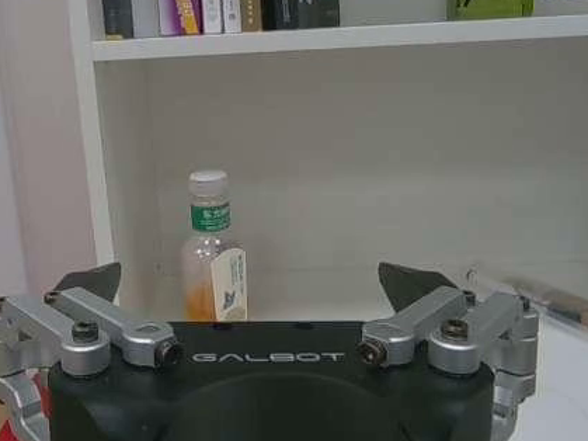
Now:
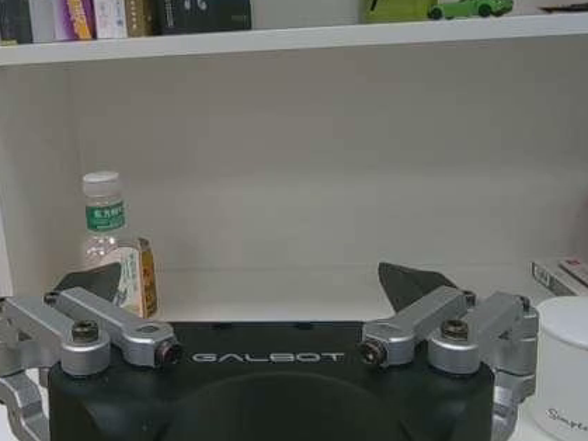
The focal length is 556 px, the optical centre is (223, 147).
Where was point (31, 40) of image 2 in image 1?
[133, 34]
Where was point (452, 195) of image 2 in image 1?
[535, 194]
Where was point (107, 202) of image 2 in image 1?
[215, 202]
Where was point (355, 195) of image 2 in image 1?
[437, 195]
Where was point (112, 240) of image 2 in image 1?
[218, 241]
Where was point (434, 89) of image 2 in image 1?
[520, 86]
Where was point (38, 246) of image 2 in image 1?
[132, 248]
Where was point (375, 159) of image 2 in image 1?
[458, 158]
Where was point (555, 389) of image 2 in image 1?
out of view
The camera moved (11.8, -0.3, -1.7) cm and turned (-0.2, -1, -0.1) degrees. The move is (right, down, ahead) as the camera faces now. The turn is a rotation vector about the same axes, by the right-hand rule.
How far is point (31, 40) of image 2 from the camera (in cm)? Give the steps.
Match in image 1: (133, 34)
Lens distortion: small
Corrected for the turn = (133, 34) rotated by (0.2, 1, 0.1) degrees = (143, 32)
Shift in x = 143 - 31 = 112 px
Pixels from centre = 143 - 223 = -80 px
Depth = (focal length * move right - pixels from centre * move ahead) / shift = (556 * 11.8 - (-80) * (-1.7)) / 112 = (6560.8 - 136) / 112 = 6424.8 / 112 = 57.4 cm
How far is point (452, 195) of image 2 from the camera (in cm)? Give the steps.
Match in image 1: (535, 194)
Lens distortion: small
Corrected for the turn = (535, 194) rotated by (0.2, 1, 0.1) degrees = (548, 193)
Shift in x = 548 - 452 = 96 px
Pixels from centre = 548 - 223 = 325 px
Depth = (focal length * move right - pixels from centre * move ahead) / shift = (556 * 11.8 - 325 * (-1.7)) / 96 = (6560.8 - (-552.5)) / 96 = 7113.3 / 96 = 74.1 cm
